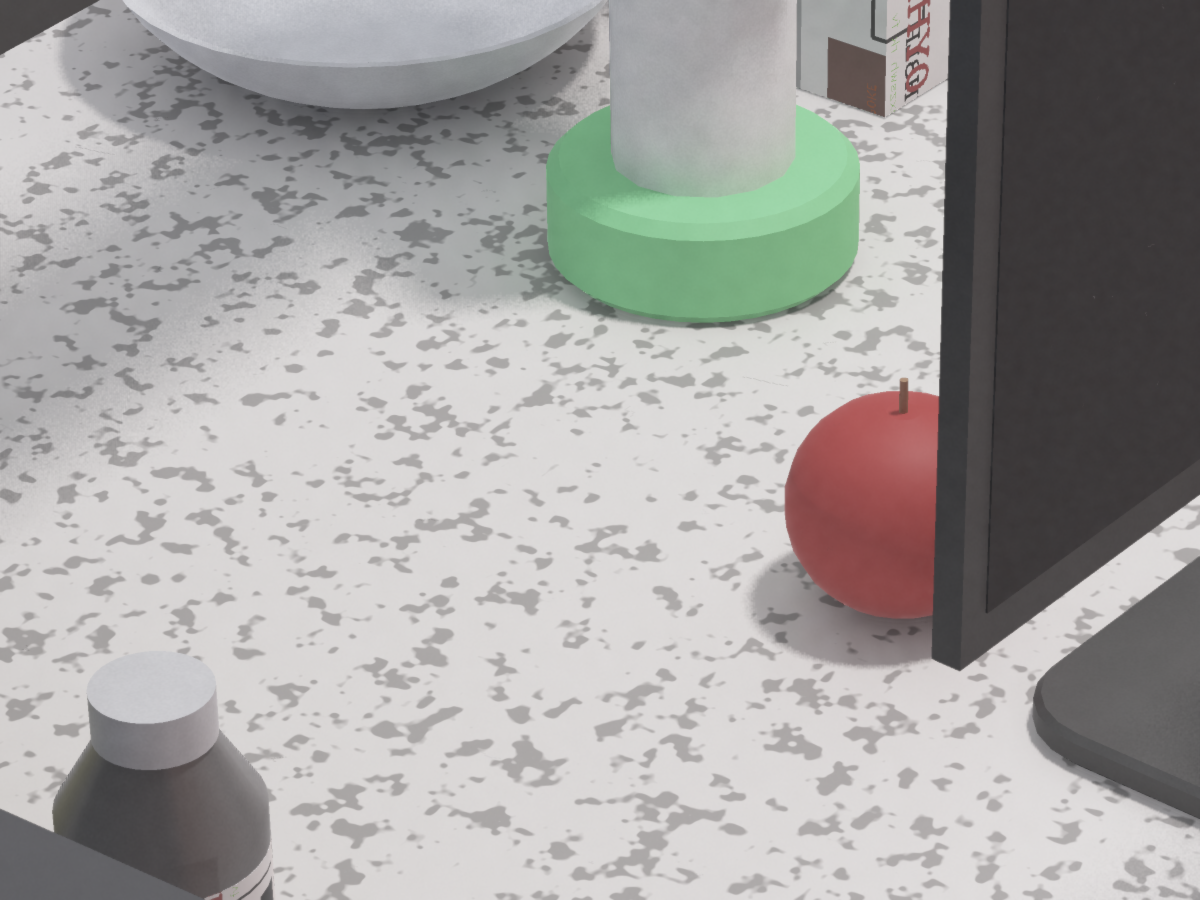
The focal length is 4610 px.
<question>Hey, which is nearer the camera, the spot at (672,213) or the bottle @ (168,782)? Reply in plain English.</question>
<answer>The bottle @ (168,782) is the nearer one.</answer>
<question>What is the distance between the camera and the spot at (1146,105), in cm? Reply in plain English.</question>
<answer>I'd say 100.8 cm.</answer>
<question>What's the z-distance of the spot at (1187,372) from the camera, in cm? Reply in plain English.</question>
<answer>I'd say 106.3 cm.</answer>
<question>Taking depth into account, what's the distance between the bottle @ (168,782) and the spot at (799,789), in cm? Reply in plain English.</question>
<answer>My estimate is 21.6 cm.</answer>
